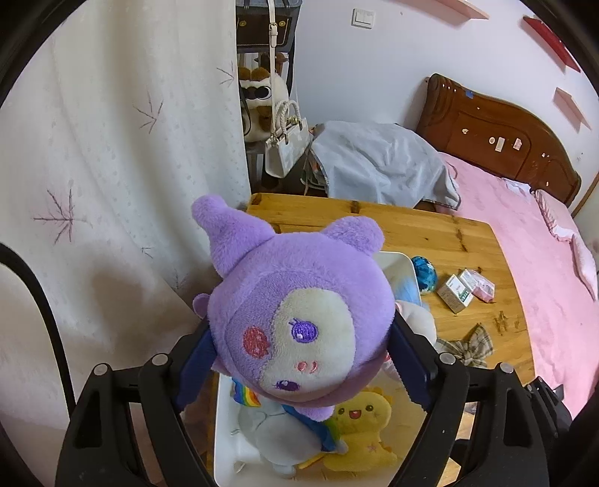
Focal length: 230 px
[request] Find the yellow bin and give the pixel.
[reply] yellow bin not found
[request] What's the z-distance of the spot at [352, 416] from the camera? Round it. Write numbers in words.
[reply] twenty centimetres
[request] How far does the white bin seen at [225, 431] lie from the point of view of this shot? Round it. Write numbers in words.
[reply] nineteen centimetres
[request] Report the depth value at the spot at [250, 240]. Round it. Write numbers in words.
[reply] nine centimetres
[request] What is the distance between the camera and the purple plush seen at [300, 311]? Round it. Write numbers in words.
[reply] eight centimetres
